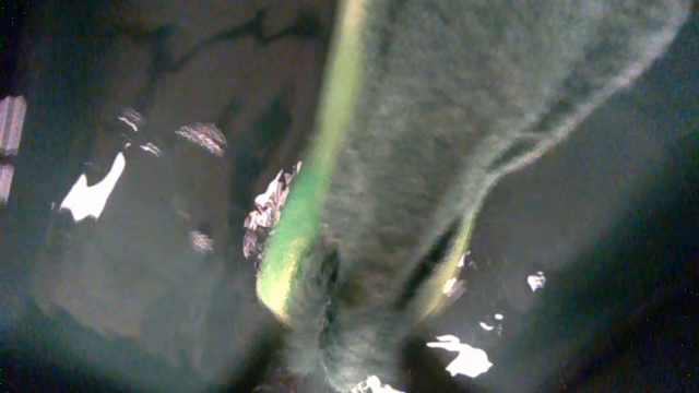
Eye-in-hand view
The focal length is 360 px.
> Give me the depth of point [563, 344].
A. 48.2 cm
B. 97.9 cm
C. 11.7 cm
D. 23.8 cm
C
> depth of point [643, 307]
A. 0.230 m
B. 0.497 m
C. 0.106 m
C
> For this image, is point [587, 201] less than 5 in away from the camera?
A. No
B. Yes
B
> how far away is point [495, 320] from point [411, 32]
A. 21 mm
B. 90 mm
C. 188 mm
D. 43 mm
B
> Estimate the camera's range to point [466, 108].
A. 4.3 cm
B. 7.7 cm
B
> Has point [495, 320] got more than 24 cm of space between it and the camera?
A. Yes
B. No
B
